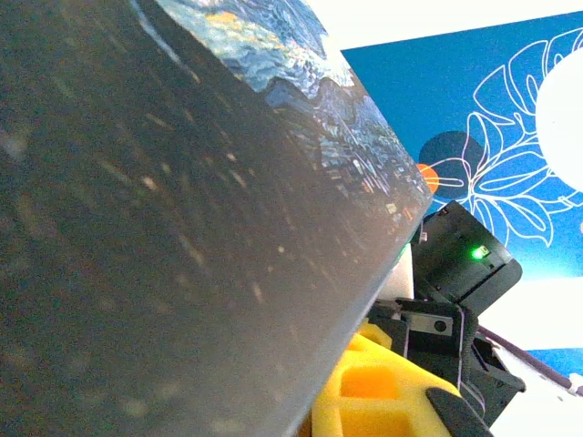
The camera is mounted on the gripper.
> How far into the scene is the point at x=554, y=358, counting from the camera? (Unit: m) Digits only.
0.623
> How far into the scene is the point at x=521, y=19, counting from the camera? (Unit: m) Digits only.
0.545
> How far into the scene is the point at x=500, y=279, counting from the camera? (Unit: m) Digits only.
0.248
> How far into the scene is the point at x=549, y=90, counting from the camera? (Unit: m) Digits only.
0.557
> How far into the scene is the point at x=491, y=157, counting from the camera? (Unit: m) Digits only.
0.582
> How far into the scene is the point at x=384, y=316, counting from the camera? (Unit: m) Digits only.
0.173
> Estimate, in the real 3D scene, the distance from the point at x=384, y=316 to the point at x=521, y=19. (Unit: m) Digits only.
0.597
